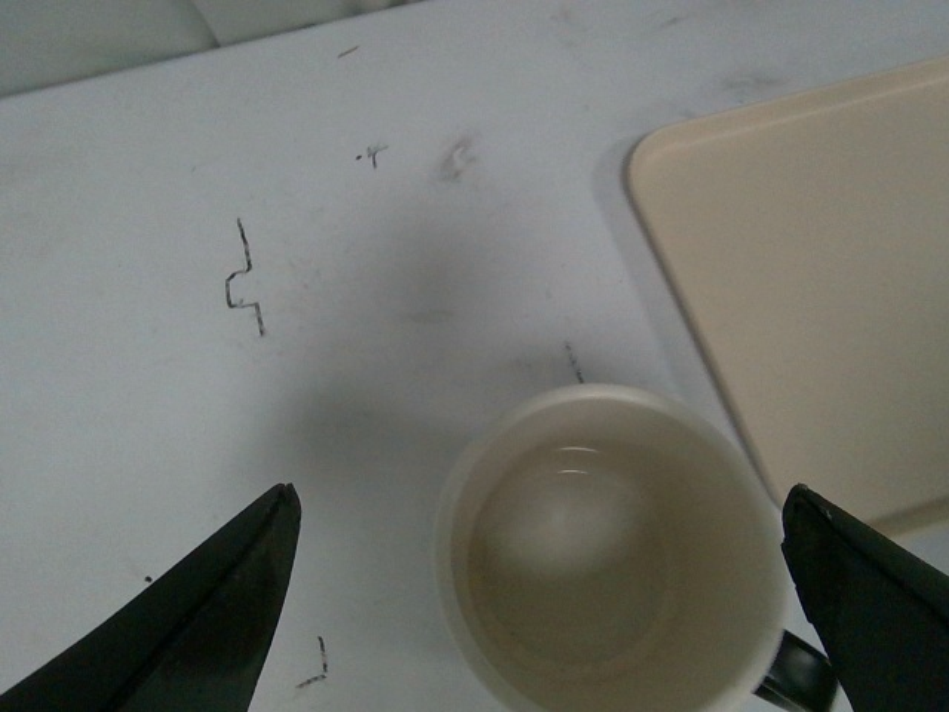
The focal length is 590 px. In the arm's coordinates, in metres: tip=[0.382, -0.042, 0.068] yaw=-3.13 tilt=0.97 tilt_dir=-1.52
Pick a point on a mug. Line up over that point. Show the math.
Mug: at (616, 556)
Going straight down, the gripper lands at: (510, 580)
Gap right in the image ≈ 0.042 m
Gap up in the image ≈ 0.010 m
Image right, in the arm's axes = (cos(yaw), sin(yaw)) = (cos(-3.13), sin(-3.13)) = (-1.000, -0.012)
Image up, in the arm's axes = (-sin(yaw), cos(yaw)) = (0.012, -1.000)
Move = gap right × image right + gap up × image up = 0.042 × (-1.000, -0.012) + 0.010 × (0.012, -1.000) = (-0.042, -0.011) m
Target = tip + move = (0.382, -0.042) + (-0.042, -0.011) = (0.340, -0.053) m
Distance to move = √((-0.042)² + (-0.011)²) = 0.043 m
Lined up before moving (within 0.02 m)? 0.043 ≥ 0.02, so no
